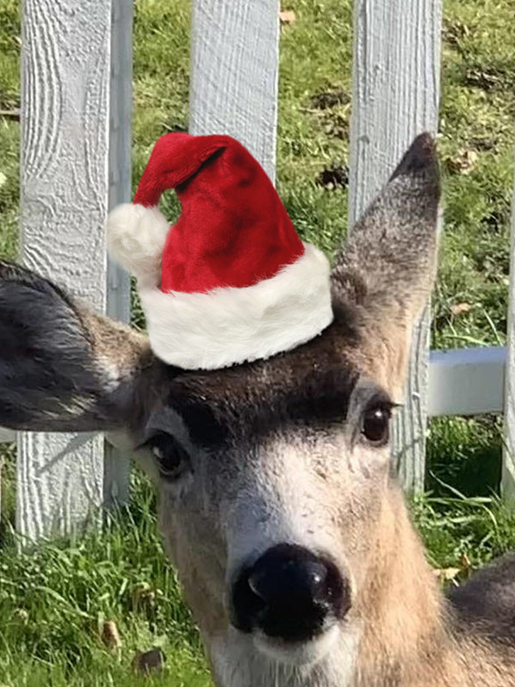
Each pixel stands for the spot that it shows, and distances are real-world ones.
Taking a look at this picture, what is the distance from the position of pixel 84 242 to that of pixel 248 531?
6.51 feet

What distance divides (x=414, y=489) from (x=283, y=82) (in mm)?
2421

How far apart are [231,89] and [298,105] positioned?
7.42 feet

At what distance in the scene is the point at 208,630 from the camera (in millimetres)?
2739

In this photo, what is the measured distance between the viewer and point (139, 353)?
2.95 meters

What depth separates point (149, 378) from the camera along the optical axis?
2.86 meters

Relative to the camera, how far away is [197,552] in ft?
8.83

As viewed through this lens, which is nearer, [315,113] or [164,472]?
[164,472]

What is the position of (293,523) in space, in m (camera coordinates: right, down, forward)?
(0.05, 0.23, 2.44)

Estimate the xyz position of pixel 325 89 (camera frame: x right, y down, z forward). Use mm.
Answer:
(241, -903, 6701)

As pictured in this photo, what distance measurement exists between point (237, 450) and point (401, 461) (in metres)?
2.12

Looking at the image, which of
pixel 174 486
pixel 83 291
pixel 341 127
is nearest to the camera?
pixel 174 486

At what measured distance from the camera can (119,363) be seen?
9.63 feet

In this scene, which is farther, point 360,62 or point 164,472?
point 360,62

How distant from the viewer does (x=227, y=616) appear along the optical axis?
8.50 ft

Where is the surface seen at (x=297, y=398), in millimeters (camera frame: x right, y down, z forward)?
(55, 75, 2576)

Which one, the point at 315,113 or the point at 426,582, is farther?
the point at 315,113

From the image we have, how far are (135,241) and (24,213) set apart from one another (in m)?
1.52

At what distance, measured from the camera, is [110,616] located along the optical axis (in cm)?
434

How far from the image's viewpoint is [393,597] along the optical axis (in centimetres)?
270

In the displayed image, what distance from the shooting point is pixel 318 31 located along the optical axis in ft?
23.1

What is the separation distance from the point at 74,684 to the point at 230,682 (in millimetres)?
1506

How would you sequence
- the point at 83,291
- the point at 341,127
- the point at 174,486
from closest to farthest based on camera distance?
the point at 174,486 → the point at 83,291 → the point at 341,127
